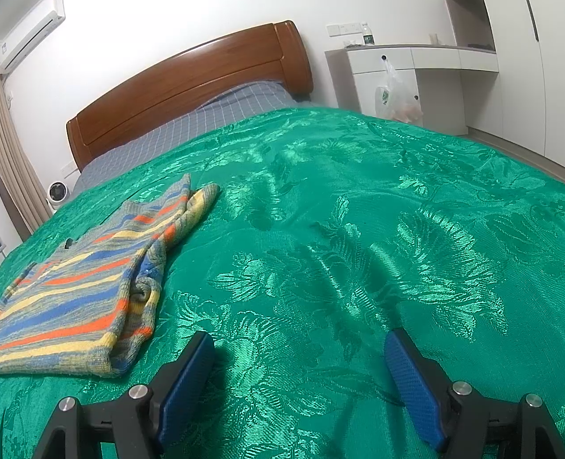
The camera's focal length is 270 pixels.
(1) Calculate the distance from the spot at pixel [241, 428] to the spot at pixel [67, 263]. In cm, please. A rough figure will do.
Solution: Approx. 29 cm
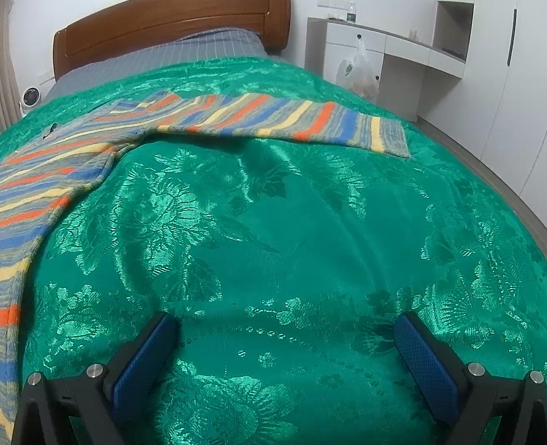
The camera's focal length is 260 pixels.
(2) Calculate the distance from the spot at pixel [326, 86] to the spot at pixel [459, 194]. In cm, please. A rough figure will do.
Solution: Approx. 31 cm
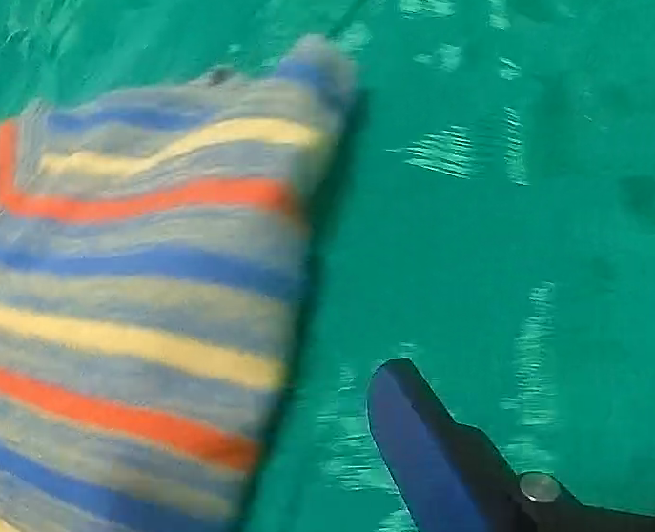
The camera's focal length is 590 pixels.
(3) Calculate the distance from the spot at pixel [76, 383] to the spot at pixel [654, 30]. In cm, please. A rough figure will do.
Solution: Approx. 25 cm
